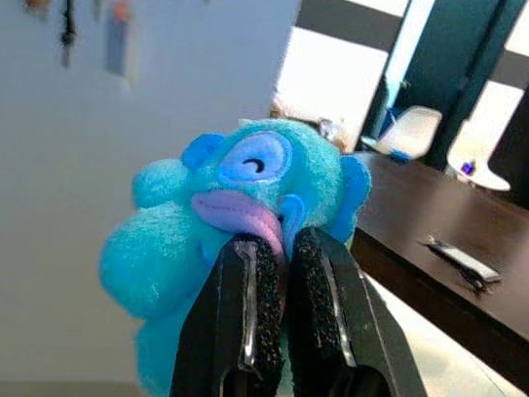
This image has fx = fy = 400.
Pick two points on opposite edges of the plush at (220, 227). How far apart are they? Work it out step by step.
True size ≈ 7.6 cm
Endpoints: (127, 310), (323, 138)
Size in the image = √((323 - 127)² + (310 - 138)²) = 261 px
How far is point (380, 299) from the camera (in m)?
0.08
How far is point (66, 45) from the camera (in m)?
0.60
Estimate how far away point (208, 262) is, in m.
0.10
